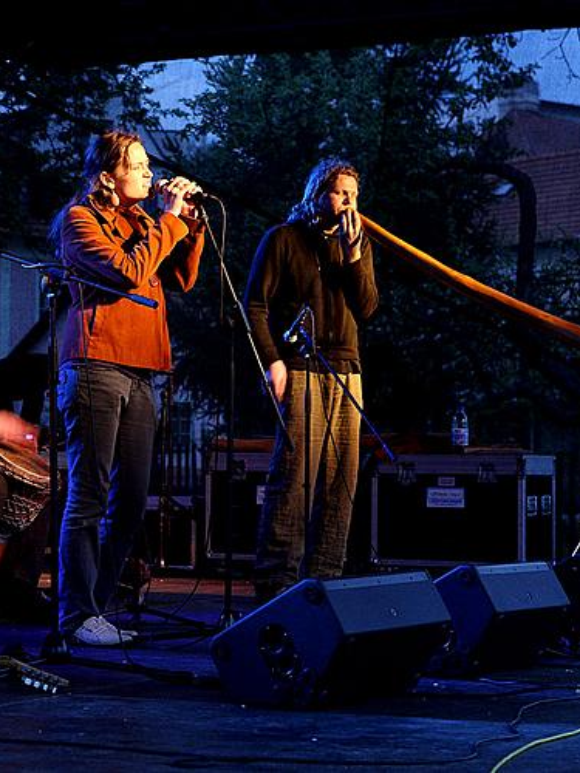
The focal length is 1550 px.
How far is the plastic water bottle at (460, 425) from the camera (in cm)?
958.6
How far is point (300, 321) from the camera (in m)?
5.32
